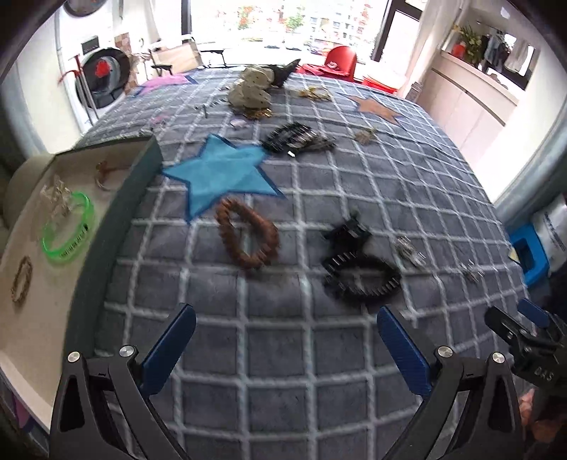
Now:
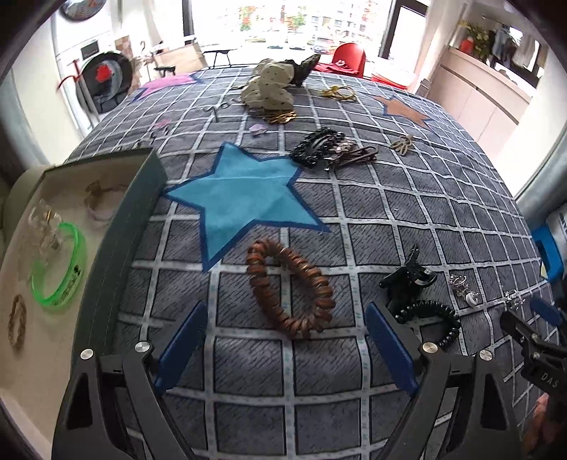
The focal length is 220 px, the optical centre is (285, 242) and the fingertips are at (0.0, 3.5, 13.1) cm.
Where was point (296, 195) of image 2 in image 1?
[261, 173]
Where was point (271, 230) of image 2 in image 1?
[239, 196]
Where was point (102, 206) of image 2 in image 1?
[108, 181]
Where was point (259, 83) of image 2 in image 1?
[243, 85]
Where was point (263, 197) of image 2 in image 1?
[236, 174]
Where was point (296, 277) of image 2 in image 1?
[254, 228]
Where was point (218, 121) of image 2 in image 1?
[207, 117]
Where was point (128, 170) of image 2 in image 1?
[131, 153]
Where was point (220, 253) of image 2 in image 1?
[199, 212]
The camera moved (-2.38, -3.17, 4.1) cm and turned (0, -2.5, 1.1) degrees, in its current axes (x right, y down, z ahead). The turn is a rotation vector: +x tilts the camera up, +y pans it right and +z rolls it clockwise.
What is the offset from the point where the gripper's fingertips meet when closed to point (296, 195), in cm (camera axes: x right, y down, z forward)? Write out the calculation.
Same point in image 1: (261, 173)
Lens distortion: small
Without the rotation = (261, 173) rotated by (0, 2.5, -1.1) degrees = (269, 174)
Parallax in x = 269 - 296 = -27 px
Pixels from centre = 269 - 285 = -16 px
Depth = (focal length * move right - pixels from centre * move ahead) / parallax = (220 * (-2.38) - (-16) * 4.1) / (-27) = (-523.6 - (-65.6)) / (-27) = -458 / (-27) = 17.0 cm
Right of the camera = (x - centre x) * depth / focal length = (296 - 285) * 17.0 / 220 = 0.8 cm
Down from the camera = (y - centre y) * depth / focal length = (195 - 242) * 17.0 / 220 = -3.6 cm
Offset = (right, down, depth) - fingertips = (0.8, -3.6, 17.0) - (0.0, 3.5, 13.1) = (0.8, -7.1, 3.9) cm
Between the fingers? no
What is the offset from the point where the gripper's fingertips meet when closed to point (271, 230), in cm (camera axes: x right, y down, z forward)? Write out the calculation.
Same point in image 1: (239, 196)
Lens distortion: small
Without the rotation = (239, 196) rotated by (0, 2.5, -1.1) degrees = (248, 197)
Parallax in y = 197 - 230 = -33 px
Pixels from centre = 197 - 242 = -45 px
Depth = (focal length * move down - pixels from centre * move ahead) / parallax = (220 * (-3.17) - (-45) * 4.1) / (-33) = (-697.4 - (-184.5)) / (-33) = -512.9 / (-33) = 15.5 cm
Right of the camera = (x - centre x) * depth / focal length = (271 - 285) * 15.5 / 220 = -1.0 cm
Down from the camera = (y - centre y) * depth / focal length = (230 - 242) * 15.5 / 220 = -0.8 cm
Offset = (right, down, depth) - fingertips = (-1.0, -0.8, 15.5) - (0.0, 3.5, 13.1) = (-1.0, -4.3, 2.4) cm
Between the fingers? no
